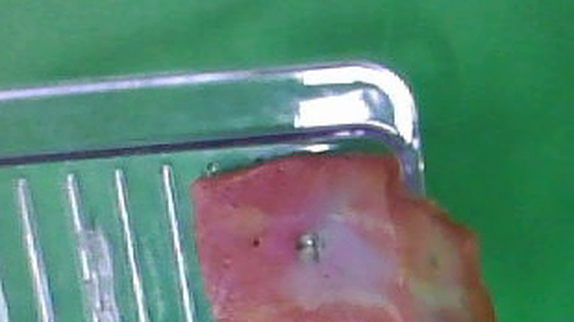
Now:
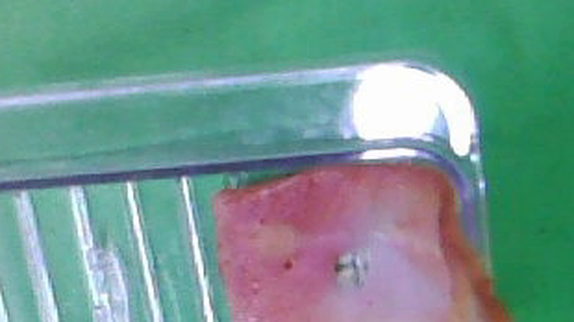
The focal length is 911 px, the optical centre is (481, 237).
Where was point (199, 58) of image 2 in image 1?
[180, 64]
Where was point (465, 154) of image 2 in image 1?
[409, 141]
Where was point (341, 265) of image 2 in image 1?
[302, 244]
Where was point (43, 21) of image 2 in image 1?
[45, 31]
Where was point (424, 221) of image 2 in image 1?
[374, 201]
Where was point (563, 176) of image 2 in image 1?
[492, 166]
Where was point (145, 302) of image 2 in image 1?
[128, 278]
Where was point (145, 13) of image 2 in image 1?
[134, 26]
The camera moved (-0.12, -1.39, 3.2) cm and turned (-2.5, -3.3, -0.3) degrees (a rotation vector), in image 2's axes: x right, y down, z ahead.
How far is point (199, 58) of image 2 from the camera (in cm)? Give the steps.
In image 1: (180, 64)
Lens distortion: small
Without the rotation = (180, 64) rotated by (2.5, 3.3, 0.3) degrees = (236, 24)
Shift in x = 236 - 199 = 37 px
Pixels from centre = 236 - 481 = -245 px
Depth = (focal length × move right - pixels from centre × move ahead) / shift = (911 × (-0.12) - (-245) × 3.2) / 37 = (-109.32 - (-784)) / 37 = 674.68 / 37 = 18.2 cm
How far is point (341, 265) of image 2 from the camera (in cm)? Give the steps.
In image 1: (302, 244)
Lens distortion: small
Without the rotation = (302, 244) rotated by (2.5, 3.3, 0.3) degrees = (356, 204)
Shift in y = 204 - 265 = -61 px
Pixels from centre = 204 - 237 = -33 px
Depth = (focal length × move down - pixels from centre × move ahead) / shift = (911 × (-1.39) - (-33) × 3.2) / (-61) = (-1266.29 - (-105.6)) / (-61) = -1160.69 / (-61) = 19.0 cm
